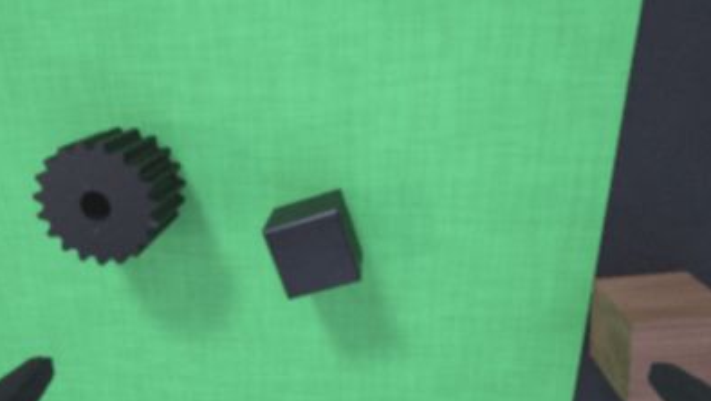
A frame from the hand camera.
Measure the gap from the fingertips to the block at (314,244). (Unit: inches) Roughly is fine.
~2 inches

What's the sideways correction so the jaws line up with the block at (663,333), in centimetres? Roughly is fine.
right 8 centimetres

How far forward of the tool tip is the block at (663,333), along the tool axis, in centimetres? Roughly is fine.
~4 centimetres

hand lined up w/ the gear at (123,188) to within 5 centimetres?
no

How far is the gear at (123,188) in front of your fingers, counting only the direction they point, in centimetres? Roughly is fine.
~6 centimetres

